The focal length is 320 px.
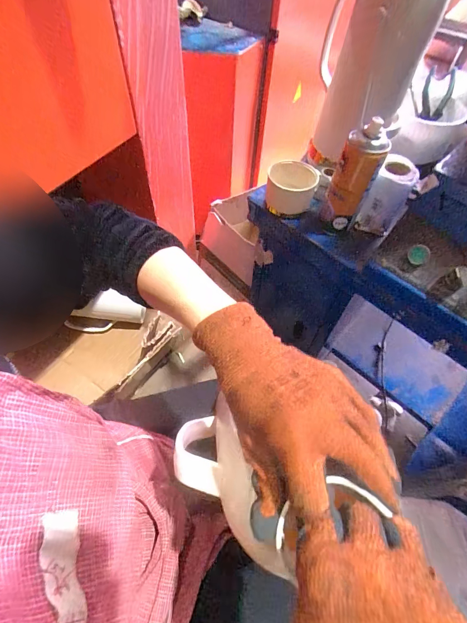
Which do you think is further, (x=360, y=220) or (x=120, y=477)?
(x=360, y=220)

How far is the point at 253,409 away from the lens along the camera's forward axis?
186mm

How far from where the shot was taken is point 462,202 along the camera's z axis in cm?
42.8

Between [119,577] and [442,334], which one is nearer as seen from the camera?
[119,577]

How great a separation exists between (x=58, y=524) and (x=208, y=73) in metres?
1.033

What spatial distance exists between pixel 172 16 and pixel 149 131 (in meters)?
0.205

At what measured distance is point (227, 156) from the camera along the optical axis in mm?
1176

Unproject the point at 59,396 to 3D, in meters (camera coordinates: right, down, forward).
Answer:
(-0.132, 0.065, 0.244)

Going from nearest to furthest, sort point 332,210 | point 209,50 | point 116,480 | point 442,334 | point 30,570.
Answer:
point 30,570
point 116,480
point 442,334
point 332,210
point 209,50

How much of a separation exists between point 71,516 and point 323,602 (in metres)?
0.168

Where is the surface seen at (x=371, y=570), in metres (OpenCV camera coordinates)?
(0.059, 0.111, 0.138)

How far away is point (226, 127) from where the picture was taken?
1.061 meters

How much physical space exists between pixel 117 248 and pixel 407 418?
1.094 metres

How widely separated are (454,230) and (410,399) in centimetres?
66.9

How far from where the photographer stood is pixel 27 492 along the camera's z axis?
0.645ft

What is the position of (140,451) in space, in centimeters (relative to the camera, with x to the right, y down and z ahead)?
(-11.8, 17.7, 40.8)

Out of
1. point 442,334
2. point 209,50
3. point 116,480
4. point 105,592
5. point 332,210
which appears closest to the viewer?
point 105,592

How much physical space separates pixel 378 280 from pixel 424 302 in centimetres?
7.5

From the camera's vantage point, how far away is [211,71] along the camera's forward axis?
0.861m

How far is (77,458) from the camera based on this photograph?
0.230 m

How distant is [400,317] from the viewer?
1.750 ft

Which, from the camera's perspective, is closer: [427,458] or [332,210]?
[332,210]

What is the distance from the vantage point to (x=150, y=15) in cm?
57.2
